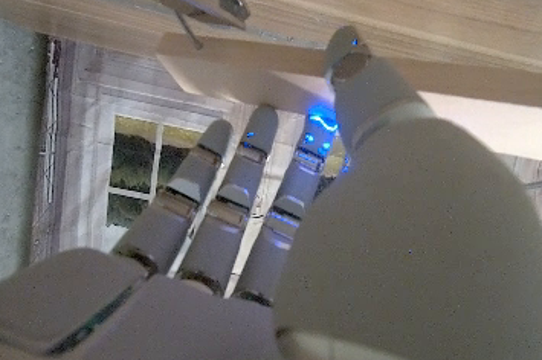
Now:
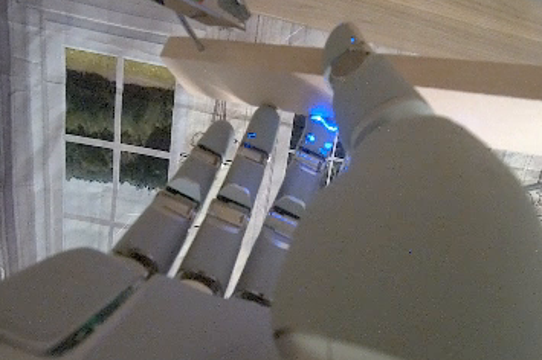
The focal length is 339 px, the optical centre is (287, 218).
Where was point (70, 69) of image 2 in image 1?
[118, 133]
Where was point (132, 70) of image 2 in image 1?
[169, 134]
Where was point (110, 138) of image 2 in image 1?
[147, 190]
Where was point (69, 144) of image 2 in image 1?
[111, 195]
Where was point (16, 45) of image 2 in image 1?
[75, 113]
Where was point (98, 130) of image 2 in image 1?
[137, 184]
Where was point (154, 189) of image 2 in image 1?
hidden
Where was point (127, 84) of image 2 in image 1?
[165, 145]
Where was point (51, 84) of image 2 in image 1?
[101, 145]
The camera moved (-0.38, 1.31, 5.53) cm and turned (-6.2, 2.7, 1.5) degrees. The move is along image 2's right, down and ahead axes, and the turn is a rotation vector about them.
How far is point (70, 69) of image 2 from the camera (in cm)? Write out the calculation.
Match in image 1: (118, 133)
Lens distortion: small, but non-square pixels can throw off triangulation
Estimated depth ≈ 51.8 cm
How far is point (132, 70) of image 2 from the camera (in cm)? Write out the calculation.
Match in image 1: (169, 134)
Lens distortion: small, but non-square pixels can throw off triangulation
Estimated depth ≈ 52.4 cm
